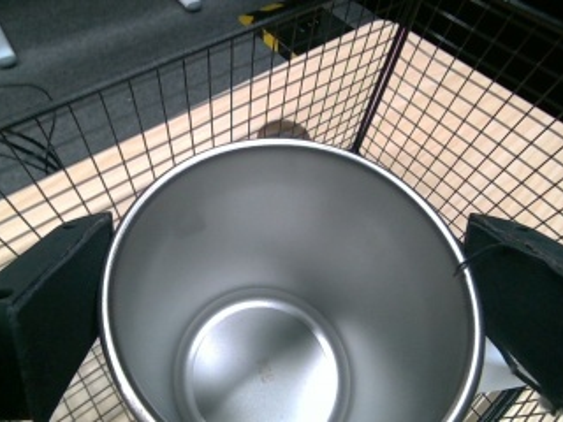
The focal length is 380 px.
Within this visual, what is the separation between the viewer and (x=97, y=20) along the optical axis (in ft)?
4.870

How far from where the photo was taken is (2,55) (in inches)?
49.65

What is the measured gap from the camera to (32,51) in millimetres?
1346

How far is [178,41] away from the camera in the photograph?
1.465 metres

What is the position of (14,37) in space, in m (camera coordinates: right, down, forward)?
(-1.014, -0.660, 1.376)

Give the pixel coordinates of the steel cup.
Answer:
(287, 291)

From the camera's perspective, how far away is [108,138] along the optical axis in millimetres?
1160

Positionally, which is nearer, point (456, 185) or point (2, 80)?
point (456, 185)

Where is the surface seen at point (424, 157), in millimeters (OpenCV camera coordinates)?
(131, -49, 359)

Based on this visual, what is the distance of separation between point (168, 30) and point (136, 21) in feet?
0.469

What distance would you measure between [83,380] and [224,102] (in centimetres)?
26.7

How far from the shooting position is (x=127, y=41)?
56.34 inches

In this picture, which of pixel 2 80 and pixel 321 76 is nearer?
pixel 321 76

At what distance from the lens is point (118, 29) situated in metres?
1.470

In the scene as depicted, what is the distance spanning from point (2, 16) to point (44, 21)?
0.565 feet

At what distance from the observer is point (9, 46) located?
129.5 cm

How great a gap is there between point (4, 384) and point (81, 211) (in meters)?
0.264
